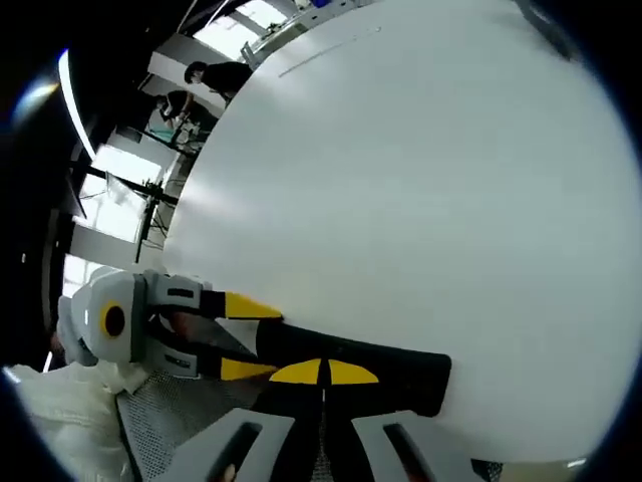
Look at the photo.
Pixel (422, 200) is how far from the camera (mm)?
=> 129 mm.
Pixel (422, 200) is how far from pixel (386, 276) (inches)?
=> I'd say 2.3 in.
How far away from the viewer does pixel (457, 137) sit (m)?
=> The depth is 0.118 m.
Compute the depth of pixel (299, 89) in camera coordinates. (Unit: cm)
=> Roughly 29.2 cm.
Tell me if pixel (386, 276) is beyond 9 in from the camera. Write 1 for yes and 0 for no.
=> 0
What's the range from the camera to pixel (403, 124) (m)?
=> Roughly 0.150 m from the viewpoint.
